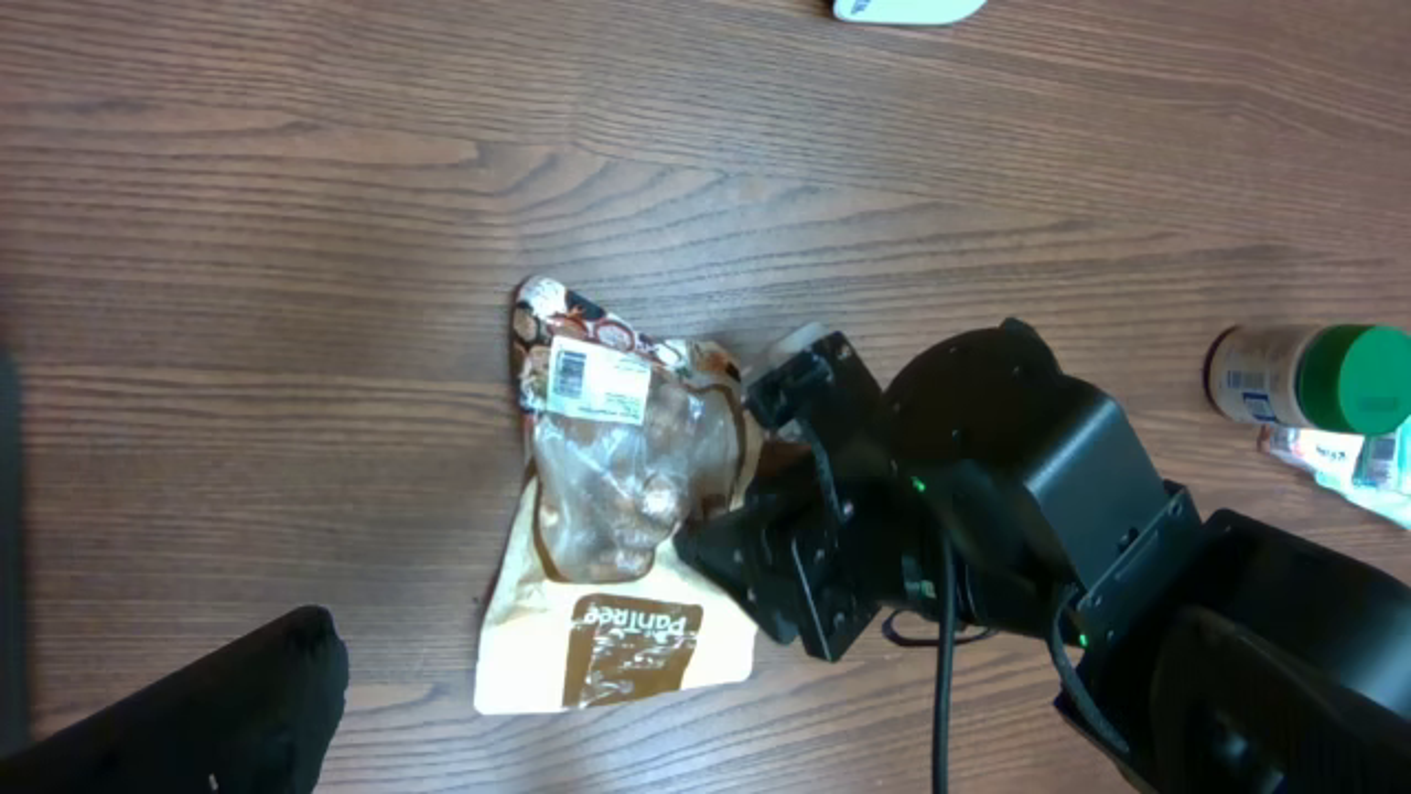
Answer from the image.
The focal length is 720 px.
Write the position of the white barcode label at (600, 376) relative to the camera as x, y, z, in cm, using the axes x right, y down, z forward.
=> (-5.5, -1.2, 36.5)
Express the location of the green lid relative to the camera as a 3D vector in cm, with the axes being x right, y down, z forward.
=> (37.6, -1.5, 41.3)
